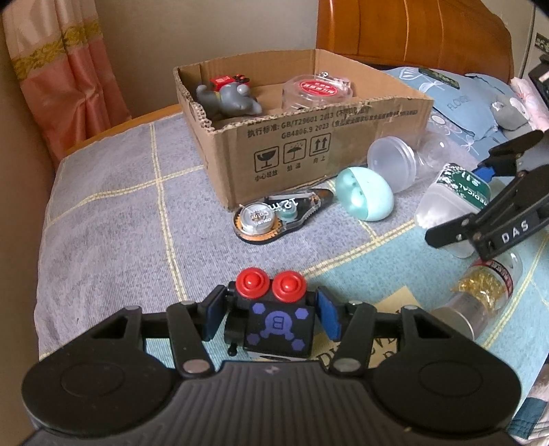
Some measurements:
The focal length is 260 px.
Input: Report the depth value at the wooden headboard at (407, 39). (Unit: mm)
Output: 690 mm from the camera.
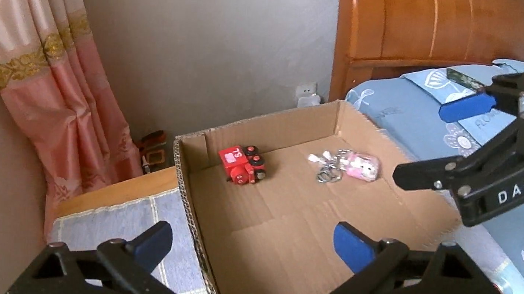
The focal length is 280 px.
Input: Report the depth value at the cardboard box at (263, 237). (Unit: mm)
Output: 286 mm from the camera.
